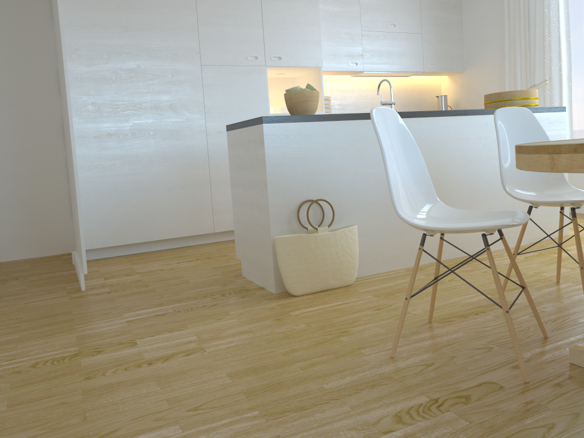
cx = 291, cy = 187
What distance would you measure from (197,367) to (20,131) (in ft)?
10.9

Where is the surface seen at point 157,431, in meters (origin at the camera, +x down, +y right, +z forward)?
(0.68, -0.38, 1.41)

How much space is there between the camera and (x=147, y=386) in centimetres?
170

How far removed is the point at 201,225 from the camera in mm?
4367

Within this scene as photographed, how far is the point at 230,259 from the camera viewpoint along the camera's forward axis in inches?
145

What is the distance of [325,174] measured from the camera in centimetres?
282

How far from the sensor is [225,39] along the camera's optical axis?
441 cm

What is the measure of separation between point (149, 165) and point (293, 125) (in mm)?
1864

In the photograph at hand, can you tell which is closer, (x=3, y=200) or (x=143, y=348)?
(x=143, y=348)

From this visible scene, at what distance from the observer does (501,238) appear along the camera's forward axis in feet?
6.02

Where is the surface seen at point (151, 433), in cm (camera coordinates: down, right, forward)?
(68, -39, 140)

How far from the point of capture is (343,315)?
7.51 ft

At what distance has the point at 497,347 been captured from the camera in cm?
182

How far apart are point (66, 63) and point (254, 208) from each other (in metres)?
1.41

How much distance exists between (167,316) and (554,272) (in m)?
2.06

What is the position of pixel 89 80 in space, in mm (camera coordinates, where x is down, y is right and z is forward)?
(-836, -1579, 3942)

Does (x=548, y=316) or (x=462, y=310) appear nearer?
(x=548, y=316)

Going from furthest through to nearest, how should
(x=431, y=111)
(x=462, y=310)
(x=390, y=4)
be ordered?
(x=390, y=4) → (x=431, y=111) → (x=462, y=310)

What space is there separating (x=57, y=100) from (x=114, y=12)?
97 centimetres

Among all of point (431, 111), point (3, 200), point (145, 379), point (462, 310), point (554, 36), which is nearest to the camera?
point (145, 379)

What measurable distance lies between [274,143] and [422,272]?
45.4 inches

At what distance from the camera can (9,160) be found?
4.25m

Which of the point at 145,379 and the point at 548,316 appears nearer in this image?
the point at 145,379
